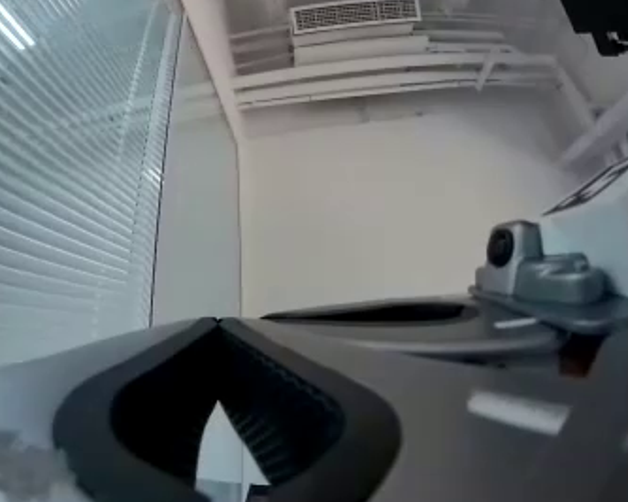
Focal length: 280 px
In terms of distance to the camera, between the white air vent at (355, 17) and the point at (332, 133) the larger belongs to the point at (332, 133).
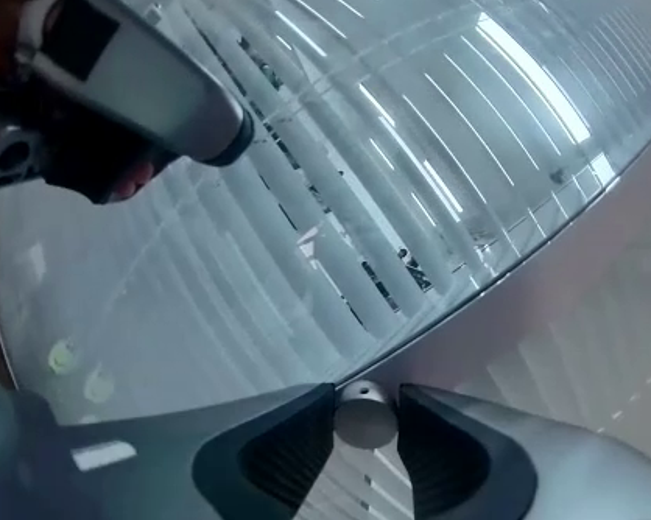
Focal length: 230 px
In terms of distance to the camera, between the rod at (363, 422) and the point at (326, 172) the larger belongs to the point at (326, 172).
